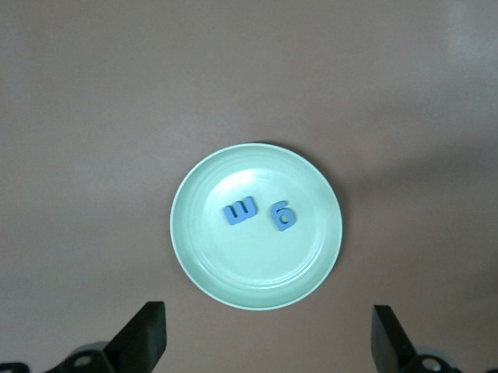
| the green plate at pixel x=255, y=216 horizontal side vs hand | Left. |
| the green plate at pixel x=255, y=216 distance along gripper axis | 10.3 in. |
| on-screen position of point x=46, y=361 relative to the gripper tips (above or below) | Below. |
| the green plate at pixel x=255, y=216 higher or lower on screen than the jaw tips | Higher. |
